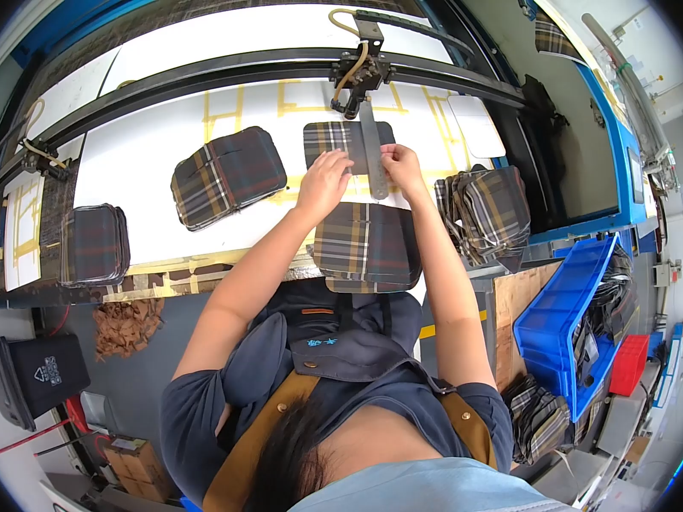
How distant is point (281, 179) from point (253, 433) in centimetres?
40.6

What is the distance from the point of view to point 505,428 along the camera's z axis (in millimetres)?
207

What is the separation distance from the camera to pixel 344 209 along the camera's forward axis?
489mm

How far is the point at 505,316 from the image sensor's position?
0.578m

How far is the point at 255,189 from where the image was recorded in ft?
1.406

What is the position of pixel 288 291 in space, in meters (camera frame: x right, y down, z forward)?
(-0.127, 0.084, 0.618)

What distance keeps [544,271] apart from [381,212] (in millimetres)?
573

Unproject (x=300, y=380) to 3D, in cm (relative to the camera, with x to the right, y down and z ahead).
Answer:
(-4.2, 12.9, 24.9)

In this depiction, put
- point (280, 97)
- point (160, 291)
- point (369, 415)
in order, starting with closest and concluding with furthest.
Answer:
point (369, 415) → point (160, 291) → point (280, 97)

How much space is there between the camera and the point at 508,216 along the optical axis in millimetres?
457

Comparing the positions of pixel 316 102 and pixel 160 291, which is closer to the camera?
pixel 160 291

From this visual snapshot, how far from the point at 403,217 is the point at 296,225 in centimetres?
21.3

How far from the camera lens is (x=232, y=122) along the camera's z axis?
467 mm

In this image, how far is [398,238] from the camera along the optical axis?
19.72 inches

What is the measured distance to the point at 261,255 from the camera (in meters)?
0.398

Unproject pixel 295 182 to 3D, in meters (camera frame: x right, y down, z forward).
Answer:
(-0.086, -0.139, 0.479)

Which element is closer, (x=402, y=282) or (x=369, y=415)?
(x=369, y=415)

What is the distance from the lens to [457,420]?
23.3 centimetres

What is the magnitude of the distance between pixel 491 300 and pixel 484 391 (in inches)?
15.61

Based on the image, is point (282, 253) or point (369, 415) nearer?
point (369, 415)

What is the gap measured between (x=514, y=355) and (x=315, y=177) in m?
0.685

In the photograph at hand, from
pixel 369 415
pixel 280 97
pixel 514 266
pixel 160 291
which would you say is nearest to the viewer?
pixel 369 415

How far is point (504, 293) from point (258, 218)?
615 millimetres
